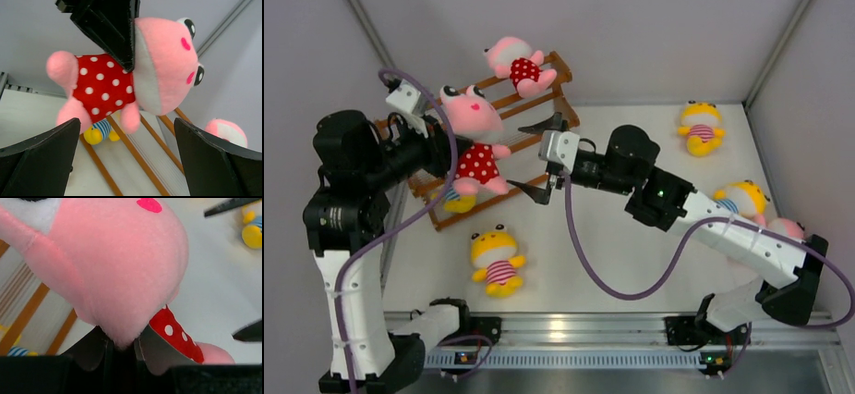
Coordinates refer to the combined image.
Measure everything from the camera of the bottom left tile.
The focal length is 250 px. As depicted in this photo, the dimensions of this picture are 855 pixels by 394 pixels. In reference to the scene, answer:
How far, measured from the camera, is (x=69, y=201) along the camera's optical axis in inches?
3.61

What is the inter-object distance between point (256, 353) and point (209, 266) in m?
0.256

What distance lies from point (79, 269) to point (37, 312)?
0.549 metres

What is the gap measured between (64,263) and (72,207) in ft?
0.071

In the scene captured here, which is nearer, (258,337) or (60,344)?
(258,337)

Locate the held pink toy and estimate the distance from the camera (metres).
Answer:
[101, 251], 0.088 metres

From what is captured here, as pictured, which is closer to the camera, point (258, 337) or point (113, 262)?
point (113, 262)

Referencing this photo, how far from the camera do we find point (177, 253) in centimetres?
10.2

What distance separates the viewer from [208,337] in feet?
2.021

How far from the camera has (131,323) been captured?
0.092 metres

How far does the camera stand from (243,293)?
26.58 inches

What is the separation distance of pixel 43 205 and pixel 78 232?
1.8cm

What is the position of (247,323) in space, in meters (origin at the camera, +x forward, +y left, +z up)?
(0.643, -0.300, -0.071)

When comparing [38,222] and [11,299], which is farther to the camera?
[11,299]

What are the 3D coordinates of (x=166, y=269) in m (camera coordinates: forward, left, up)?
(0.095, -0.013, 0.010)

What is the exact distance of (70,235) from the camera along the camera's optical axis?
8.8cm

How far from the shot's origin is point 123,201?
0.100 metres

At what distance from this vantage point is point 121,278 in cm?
8.8
